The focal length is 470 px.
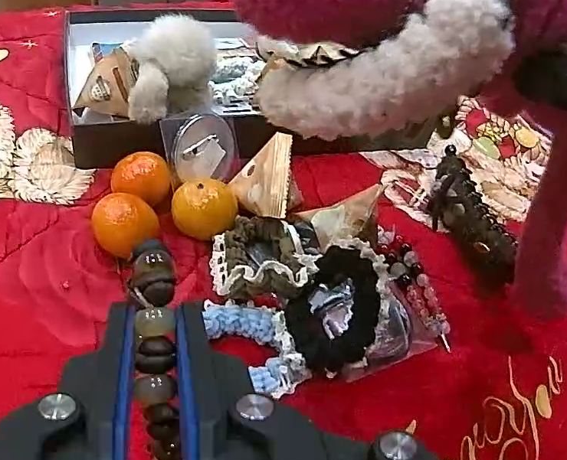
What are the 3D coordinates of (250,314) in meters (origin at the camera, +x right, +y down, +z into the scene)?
(-0.016, 0.043, 0.237)

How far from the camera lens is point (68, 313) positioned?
8.61 inches

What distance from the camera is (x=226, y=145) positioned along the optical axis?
0.309 metres

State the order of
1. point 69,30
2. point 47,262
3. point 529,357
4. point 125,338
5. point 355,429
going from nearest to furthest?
point 125,338 → point 355,429 → point 47,262 → point 529,357 → point 69,30

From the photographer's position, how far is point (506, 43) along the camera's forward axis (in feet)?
0.393

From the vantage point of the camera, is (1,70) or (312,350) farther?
(1,70)

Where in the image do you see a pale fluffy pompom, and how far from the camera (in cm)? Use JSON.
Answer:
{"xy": [172, 63], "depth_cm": 29.2}

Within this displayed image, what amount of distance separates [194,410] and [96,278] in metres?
0.183

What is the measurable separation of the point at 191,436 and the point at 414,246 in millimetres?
269

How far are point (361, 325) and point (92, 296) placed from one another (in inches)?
5.38

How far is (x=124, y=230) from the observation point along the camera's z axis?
0.239 m

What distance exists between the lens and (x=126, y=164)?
0.269 m

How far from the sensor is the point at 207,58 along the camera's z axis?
0.304 m

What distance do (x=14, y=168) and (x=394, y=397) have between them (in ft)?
0.924

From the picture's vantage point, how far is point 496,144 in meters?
0.456

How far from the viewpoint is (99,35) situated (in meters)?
0.413

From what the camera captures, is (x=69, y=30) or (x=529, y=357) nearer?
(x=529, y=357)

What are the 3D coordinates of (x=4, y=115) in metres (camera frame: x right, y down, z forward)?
(-0.210, -0.087, 0.307)

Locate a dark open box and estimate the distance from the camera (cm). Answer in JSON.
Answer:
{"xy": [106, 132], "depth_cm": 28.2}
